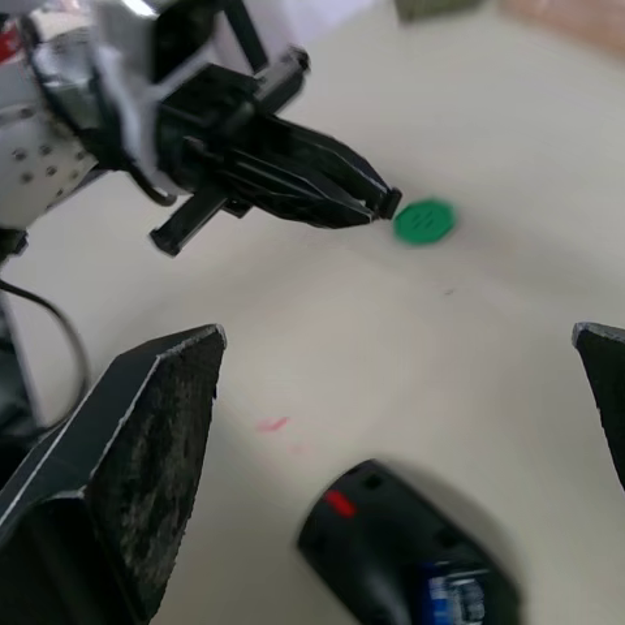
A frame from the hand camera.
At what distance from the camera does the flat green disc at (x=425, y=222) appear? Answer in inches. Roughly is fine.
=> 15 inches
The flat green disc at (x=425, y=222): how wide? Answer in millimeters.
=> 49 millimeters
